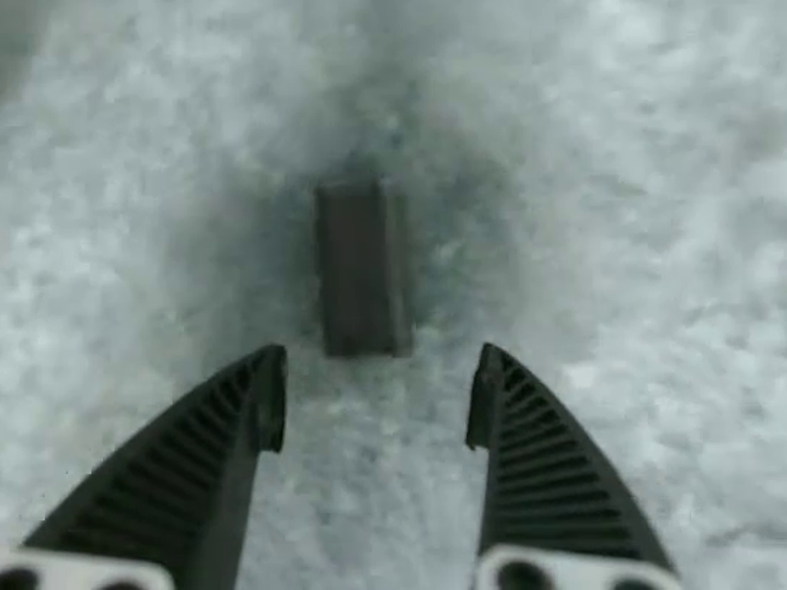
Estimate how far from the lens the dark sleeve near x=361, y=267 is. 12.7 cm
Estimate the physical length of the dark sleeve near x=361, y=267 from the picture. 3.5 cm
